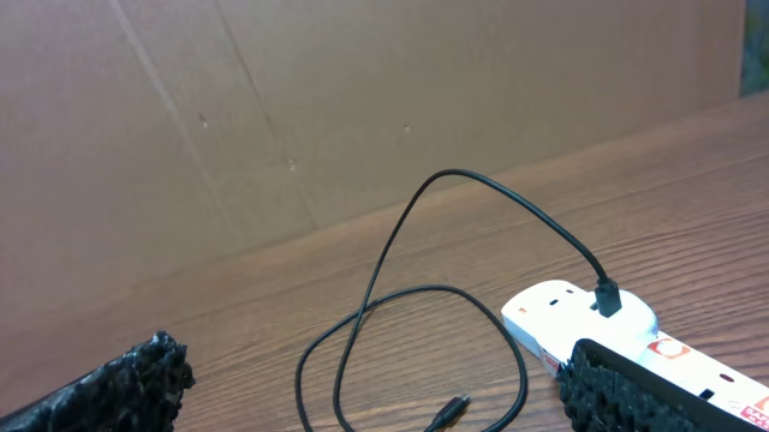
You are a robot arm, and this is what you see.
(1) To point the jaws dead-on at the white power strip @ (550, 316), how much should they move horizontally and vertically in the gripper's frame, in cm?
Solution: Go 12.5 cm to the right and 11.7 cm down.
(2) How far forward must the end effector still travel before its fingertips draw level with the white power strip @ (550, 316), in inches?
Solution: Still 6.3 in.
